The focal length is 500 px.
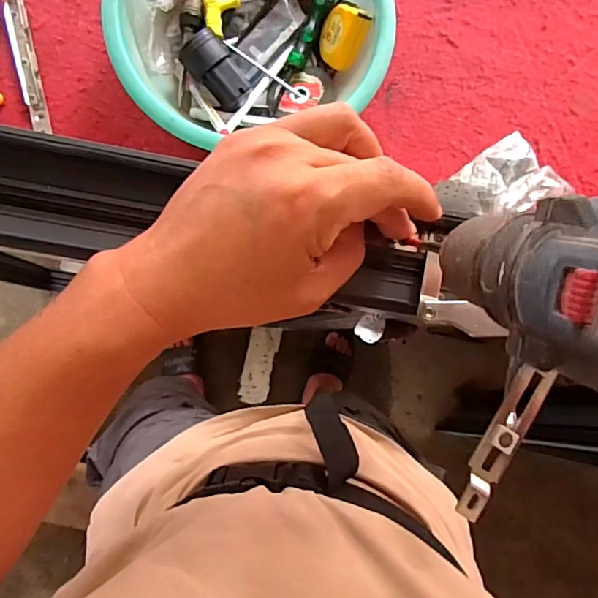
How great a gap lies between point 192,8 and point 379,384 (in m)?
1.16

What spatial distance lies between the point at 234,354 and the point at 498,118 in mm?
989

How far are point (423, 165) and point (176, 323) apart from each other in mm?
516

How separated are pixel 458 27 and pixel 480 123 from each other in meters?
0.14

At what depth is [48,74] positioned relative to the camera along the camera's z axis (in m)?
0.60

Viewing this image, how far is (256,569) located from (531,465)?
5.050 feet

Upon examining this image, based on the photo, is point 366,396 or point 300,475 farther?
point 366,396

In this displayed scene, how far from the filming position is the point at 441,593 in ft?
0.96

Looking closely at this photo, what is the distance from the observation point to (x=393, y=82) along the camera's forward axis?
0.66 metres

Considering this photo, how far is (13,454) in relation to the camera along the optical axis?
0.834ft

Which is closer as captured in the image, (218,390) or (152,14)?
(152,14)

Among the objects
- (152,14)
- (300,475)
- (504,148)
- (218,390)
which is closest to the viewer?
(300,475)

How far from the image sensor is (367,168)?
22.7cm

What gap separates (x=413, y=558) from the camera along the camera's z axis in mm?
320

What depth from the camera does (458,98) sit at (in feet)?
2.20

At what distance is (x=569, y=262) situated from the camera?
139mm

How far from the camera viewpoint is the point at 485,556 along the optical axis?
1621 mm

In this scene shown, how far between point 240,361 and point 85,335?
48.49 inches

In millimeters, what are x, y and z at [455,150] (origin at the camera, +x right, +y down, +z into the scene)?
(209, -200, 666)

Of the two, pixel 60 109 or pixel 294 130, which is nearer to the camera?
pixel 294 130

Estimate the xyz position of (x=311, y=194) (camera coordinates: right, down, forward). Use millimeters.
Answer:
(5, -46, 214)

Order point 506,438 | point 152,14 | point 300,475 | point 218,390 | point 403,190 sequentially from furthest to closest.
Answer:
point 218,390
point 152,14
point 300,475
point 506,438
point 403,190

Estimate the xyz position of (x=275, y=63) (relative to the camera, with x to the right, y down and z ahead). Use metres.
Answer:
(-0.029, -0.297, 0.613)
